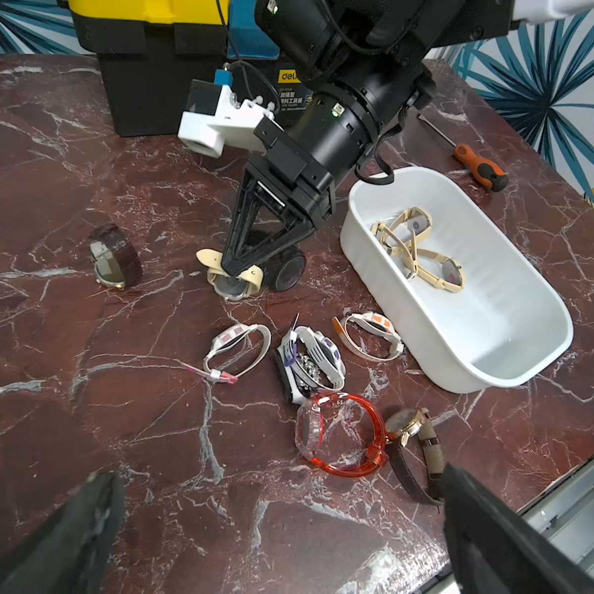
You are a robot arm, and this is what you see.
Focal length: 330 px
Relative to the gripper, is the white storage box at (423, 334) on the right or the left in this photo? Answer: right
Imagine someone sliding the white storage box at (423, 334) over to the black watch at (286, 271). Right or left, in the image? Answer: left
